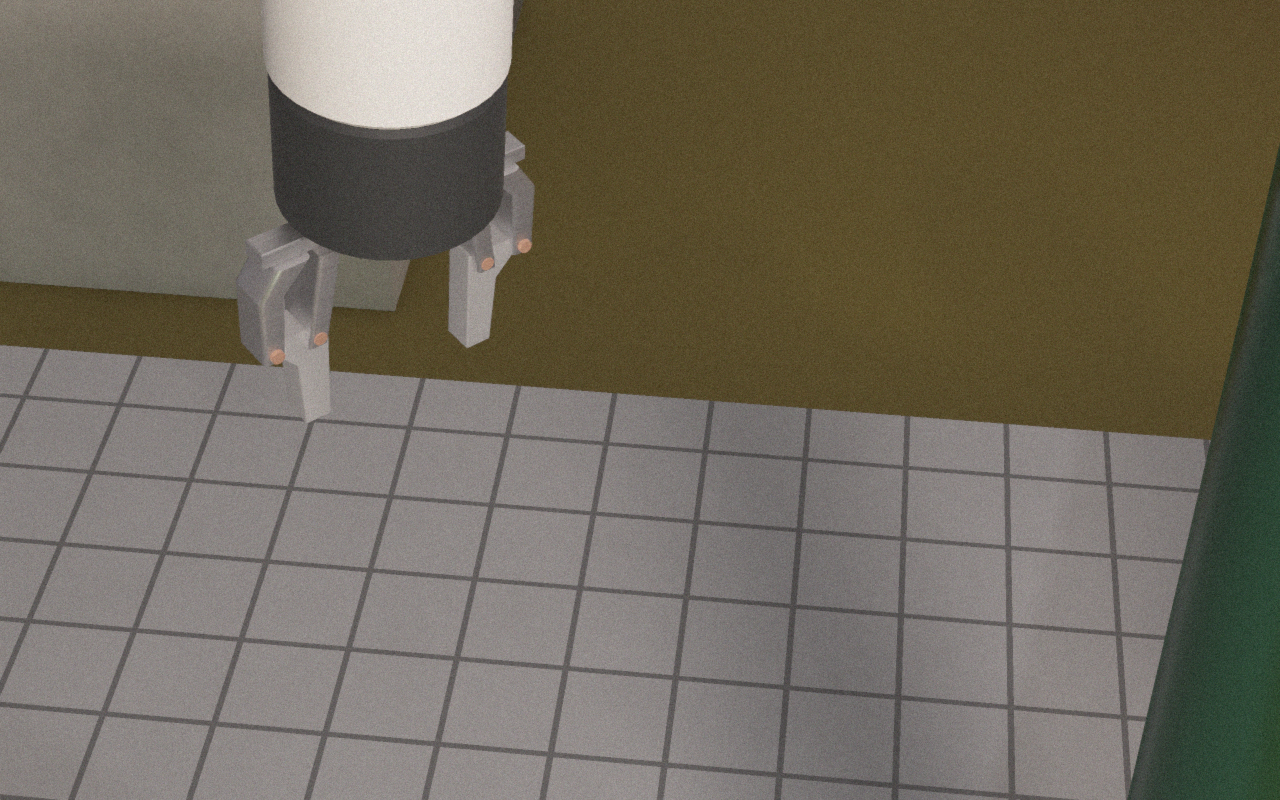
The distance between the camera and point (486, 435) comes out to 3.2 feet.
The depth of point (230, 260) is 6.6 feet.
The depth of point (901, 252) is 6.9 feet.
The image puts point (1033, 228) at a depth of 7.0 feet.
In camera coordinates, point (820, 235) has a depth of 7.0 feet.
